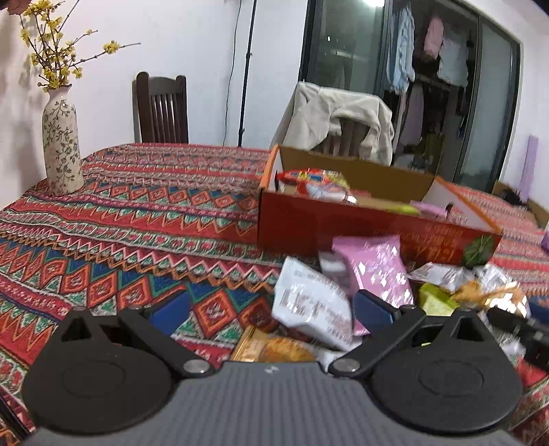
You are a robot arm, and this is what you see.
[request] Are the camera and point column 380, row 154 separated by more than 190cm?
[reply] No.
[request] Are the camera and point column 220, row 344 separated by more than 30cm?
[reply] No.
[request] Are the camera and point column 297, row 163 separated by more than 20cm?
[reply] Yes.
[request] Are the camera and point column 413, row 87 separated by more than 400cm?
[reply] No.
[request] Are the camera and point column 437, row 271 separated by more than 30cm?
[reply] No.
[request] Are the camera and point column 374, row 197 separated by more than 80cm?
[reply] No.
